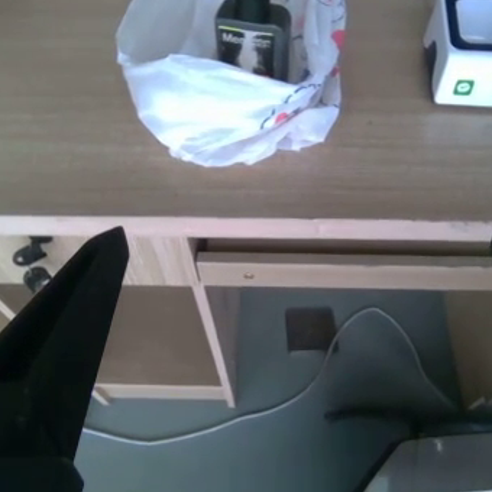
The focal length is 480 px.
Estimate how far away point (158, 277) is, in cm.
51.9
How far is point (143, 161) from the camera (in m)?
0.444
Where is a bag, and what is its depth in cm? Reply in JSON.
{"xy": [226, 115], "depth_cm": 39.9}
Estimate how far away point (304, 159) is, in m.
0.441
